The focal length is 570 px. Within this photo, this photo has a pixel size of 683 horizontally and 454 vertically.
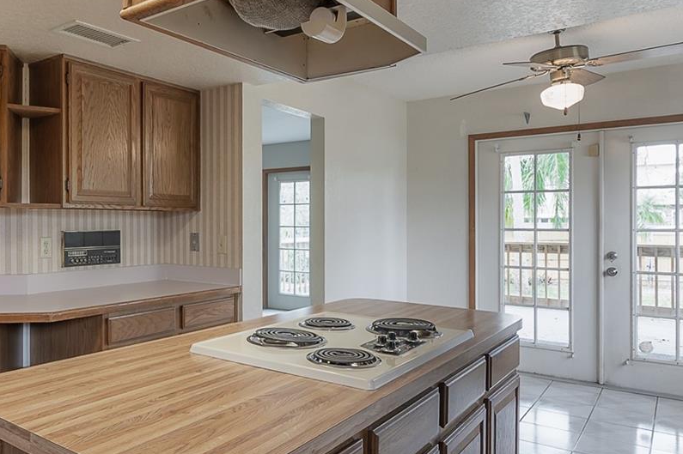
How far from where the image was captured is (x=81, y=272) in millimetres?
3368

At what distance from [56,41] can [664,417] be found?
4458mm

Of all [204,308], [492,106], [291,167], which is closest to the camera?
[204,308]

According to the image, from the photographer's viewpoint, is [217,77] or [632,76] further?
[632,76]

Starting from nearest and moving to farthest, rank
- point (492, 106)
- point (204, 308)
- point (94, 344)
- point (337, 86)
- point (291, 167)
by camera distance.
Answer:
point (94, 344) < point (204, 308) < point (337, 86) < point (492, 106) < point (291, 167)

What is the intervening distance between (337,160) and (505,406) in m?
2.53

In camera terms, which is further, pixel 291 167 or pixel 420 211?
pixel 291 167

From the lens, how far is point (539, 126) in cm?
509

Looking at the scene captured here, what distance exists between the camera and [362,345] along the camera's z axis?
71.0 inches

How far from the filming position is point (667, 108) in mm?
4743

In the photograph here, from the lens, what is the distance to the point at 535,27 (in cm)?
282

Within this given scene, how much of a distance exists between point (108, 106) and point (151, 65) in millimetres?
348

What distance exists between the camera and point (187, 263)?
388 cm

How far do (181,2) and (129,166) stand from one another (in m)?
2.29

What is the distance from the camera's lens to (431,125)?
18.2ft

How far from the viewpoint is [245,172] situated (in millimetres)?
3702

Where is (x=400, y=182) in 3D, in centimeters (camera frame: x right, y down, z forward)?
(50, -42, 560)

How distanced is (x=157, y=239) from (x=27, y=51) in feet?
5.24

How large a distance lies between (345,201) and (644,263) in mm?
2262

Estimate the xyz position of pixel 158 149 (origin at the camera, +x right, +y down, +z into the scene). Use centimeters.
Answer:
(-118, -50, 352)

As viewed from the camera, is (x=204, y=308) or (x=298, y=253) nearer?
(x=204, y=308)

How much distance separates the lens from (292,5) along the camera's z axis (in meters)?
1.48

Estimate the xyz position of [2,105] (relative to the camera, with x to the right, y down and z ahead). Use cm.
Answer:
(-173, -62, 265)
